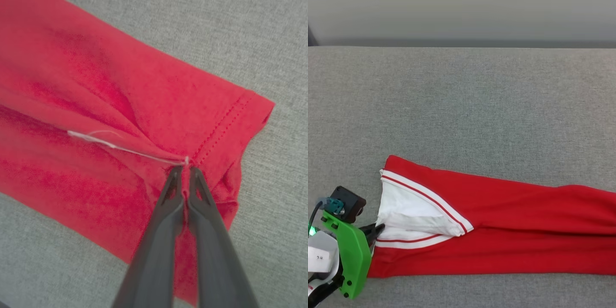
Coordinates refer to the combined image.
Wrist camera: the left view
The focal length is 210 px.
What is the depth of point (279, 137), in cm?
12.3
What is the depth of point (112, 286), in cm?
12.9
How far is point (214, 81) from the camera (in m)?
0.120
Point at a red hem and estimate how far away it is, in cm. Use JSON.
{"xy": [220, 128], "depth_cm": 11.4}
